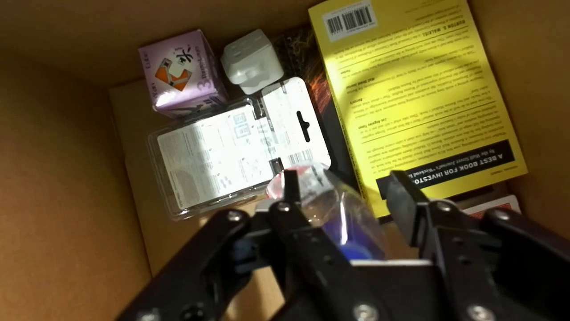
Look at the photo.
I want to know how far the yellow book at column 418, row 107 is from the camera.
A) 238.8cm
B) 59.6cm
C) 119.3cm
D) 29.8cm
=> D
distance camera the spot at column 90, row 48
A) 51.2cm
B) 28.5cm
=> B
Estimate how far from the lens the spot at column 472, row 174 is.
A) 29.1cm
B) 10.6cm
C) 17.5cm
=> A
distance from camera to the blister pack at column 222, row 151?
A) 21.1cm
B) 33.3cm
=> B
